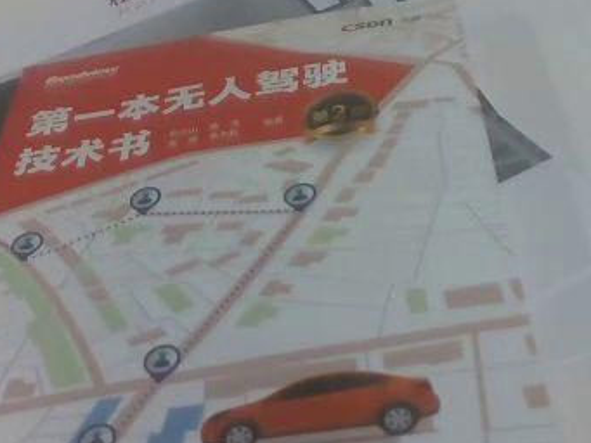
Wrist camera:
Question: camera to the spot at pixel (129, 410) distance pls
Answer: 28.1 centimeters

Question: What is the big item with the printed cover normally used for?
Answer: Reading and learning

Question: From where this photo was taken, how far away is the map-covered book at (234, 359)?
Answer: 28.7 centimeters

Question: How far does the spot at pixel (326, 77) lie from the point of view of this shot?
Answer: 37.9 centimeters

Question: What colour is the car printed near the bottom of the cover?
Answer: The printed car is orange-red.

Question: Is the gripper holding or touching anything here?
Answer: No gripper can be seen in the photo, so nothing is seen being held or touched.

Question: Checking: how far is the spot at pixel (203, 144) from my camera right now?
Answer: 36.4 centimeters

